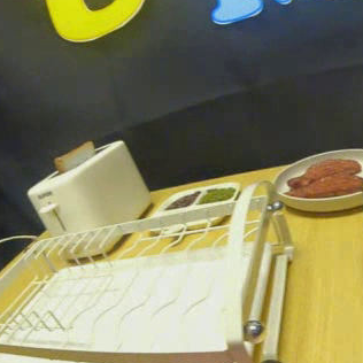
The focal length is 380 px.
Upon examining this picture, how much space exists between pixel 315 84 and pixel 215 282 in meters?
0.492

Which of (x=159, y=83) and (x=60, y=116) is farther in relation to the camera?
(x=60, y=116)

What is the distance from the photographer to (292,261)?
39.5 centimetres

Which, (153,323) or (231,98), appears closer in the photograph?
(153,323)

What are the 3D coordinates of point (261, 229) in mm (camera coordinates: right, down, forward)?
(73, 49, 336)

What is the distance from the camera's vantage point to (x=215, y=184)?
76.6cm

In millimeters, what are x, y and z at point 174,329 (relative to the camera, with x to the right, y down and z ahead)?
(-10, 163, 339)

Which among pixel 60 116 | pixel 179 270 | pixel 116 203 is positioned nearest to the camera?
pixel 179 270

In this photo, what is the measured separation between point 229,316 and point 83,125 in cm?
78.8

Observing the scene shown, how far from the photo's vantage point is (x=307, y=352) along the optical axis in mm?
248

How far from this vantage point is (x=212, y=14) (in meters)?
0.701

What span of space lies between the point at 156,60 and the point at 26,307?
0.601 meters

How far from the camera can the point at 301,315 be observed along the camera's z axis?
0.969ft

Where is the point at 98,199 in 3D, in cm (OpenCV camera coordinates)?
(-13.6, 3.0, 60.7)

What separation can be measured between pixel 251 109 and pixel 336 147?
18.8 cm

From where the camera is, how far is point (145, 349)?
12.59 inches

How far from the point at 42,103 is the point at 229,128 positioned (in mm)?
496

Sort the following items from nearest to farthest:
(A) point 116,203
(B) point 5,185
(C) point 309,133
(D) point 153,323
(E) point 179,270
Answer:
(D) point 153,323 → (E) point 179,270 → (A) point 116,203 → (C) point 309,133 → (B) point 5,185

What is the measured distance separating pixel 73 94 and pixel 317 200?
65.7 cm

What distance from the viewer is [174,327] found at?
342 millimetres

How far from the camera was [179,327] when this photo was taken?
0.338 metres

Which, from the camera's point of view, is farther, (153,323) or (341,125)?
(341,125)

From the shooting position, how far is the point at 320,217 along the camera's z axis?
18.94 inches
